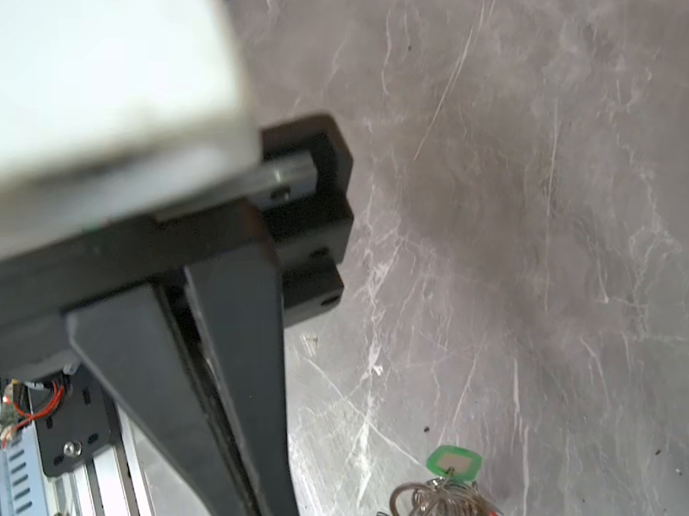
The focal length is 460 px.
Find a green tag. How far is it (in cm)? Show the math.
Position in the image: (453, 462)
Edge pixels: (430, 455), (479, 472)
Size in pixels = sqrt((479 - 430)^2 + (472 - 455)^2) = 52 px
Physical size: about 3.1 cm
Depth = focal length * physical size / size in pixels = 460 * 3.1 / 52 = 27.4 cm
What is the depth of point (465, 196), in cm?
34.0
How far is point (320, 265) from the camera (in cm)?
14.9
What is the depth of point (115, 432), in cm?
36.9
